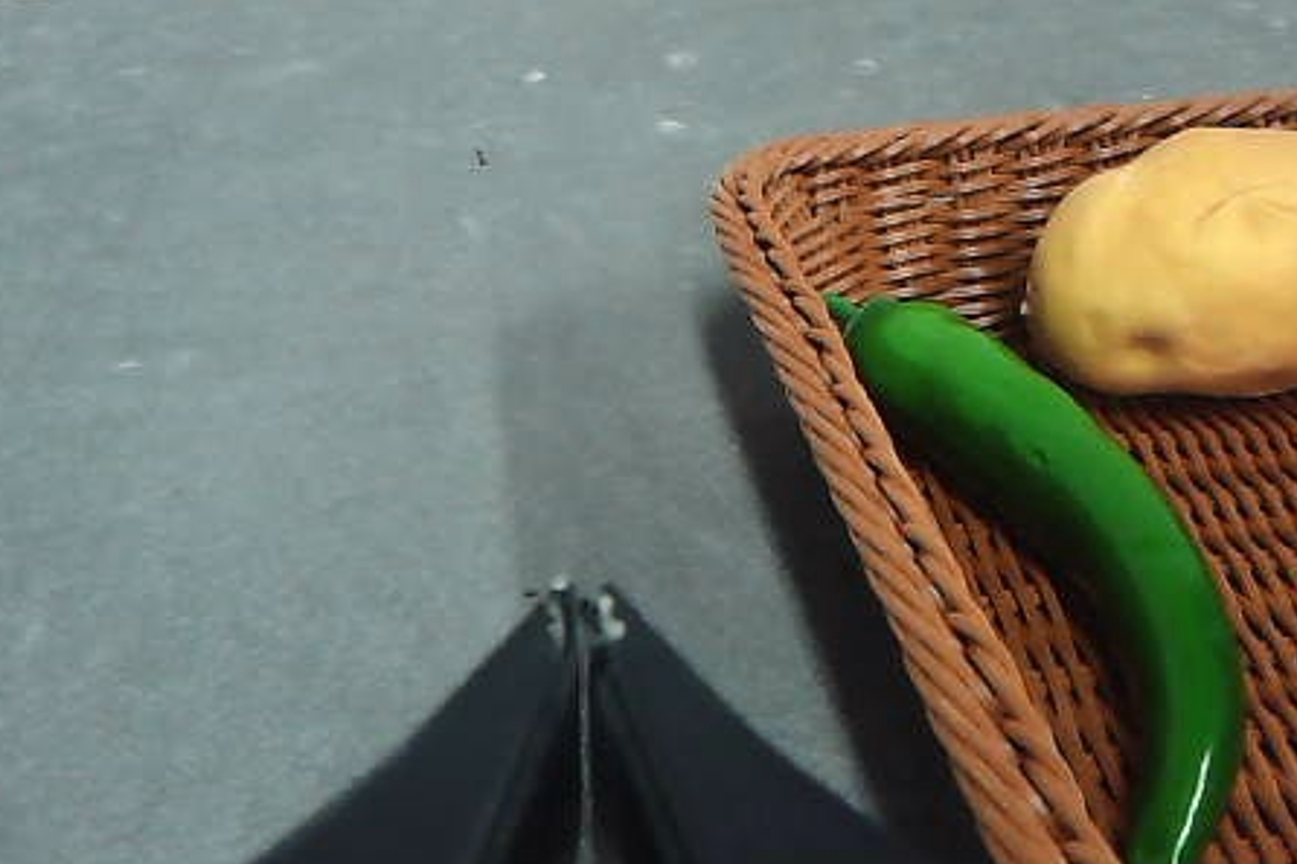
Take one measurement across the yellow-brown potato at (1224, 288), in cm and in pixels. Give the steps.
Actual span: about 6.3 cm
Edge pixels: (1224, 129), (1224, 394)
Span in pixels = 394 - 129 = 265 px
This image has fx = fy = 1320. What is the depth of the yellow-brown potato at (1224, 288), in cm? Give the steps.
Depth = focal length * actual span / span in pixels = 1320 * 6.3 / 265 = 31.4 cm
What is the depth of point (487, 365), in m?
0.378
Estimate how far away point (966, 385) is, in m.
0.292
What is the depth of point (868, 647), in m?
0.280
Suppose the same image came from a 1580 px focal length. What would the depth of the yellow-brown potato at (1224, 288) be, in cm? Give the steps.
Depth = focal length * actual span / span in pixels = 1580 * 6.3 / 265 = 37.6 cm
